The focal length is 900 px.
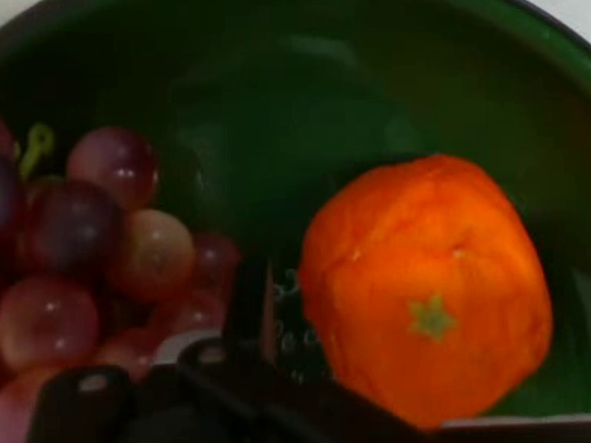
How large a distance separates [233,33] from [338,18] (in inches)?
1.05

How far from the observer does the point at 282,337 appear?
239mm

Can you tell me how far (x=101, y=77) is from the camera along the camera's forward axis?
0.743 feet

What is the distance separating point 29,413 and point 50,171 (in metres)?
0.07

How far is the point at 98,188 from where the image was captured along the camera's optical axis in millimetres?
200

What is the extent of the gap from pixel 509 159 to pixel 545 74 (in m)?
0.03

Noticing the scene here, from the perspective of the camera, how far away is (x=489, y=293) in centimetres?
18.8

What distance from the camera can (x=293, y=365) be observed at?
0.783ft

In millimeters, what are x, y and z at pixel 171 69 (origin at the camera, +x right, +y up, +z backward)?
(-31, 38, -229)

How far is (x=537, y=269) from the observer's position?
19.2 cm

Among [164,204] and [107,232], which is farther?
[164,204]

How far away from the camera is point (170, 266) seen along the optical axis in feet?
0.68

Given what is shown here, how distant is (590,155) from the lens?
215 millimetres

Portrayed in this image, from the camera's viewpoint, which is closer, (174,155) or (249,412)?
(249,412)

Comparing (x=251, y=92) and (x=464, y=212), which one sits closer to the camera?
(x=464, y=212)

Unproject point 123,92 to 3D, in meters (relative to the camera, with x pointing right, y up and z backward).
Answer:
(-0.043, 0.033, -0.230)

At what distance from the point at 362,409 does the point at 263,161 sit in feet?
0.42

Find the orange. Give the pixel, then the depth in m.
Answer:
(426, 290), 0.188 m

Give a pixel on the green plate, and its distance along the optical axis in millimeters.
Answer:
(293, 83), 231 millimeters
